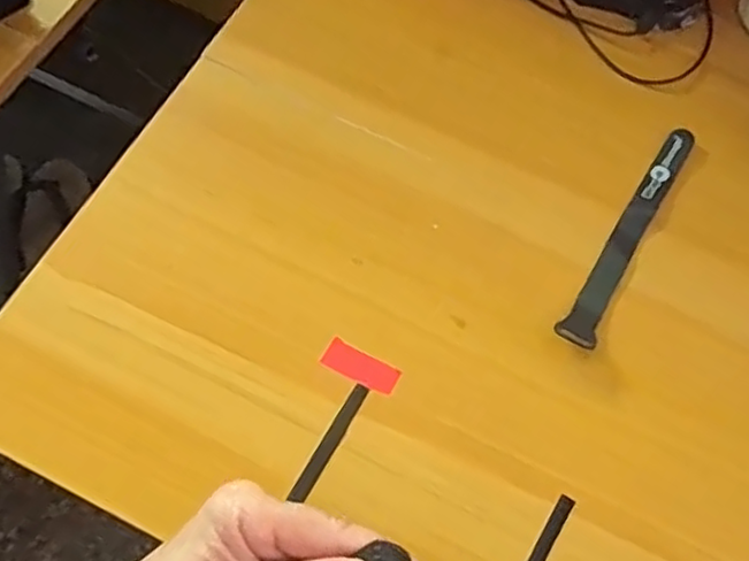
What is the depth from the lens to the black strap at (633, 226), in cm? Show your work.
Edge pixels: (678, 129), (571, 345)
Real span across the line of sight: about 16.3 cm
Span in the image = sqrt((678 - 571)^2 + (345 - 129)^2) = 241 px
Focal length: about 740 px
Depth = focal length * real span / span in the image = 740 * 16.3 / 241 = 50.0 cm
